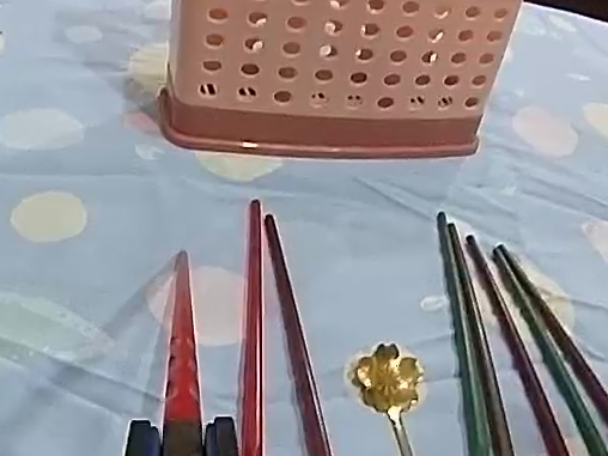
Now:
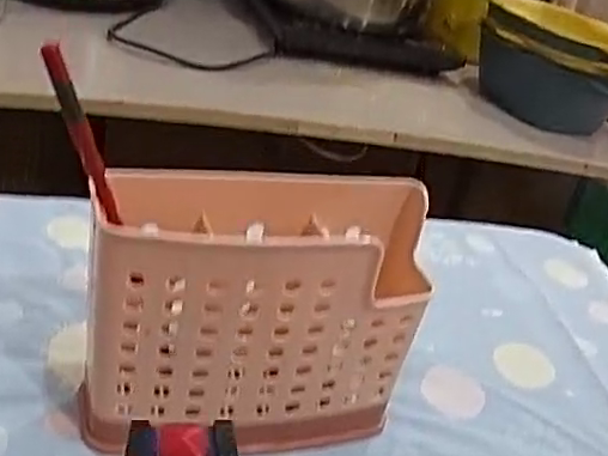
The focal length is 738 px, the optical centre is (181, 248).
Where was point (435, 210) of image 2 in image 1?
hidden
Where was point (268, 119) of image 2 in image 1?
out of view
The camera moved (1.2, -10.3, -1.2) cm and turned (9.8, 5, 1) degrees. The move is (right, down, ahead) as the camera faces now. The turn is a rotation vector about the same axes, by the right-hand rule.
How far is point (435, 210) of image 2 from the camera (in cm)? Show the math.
In image 1: hidden, so can't triangulate
Depth: about 101.3 cm
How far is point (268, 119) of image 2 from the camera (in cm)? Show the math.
In image 1: out of view, so can't triangulate
Depth: about 78.1 cm
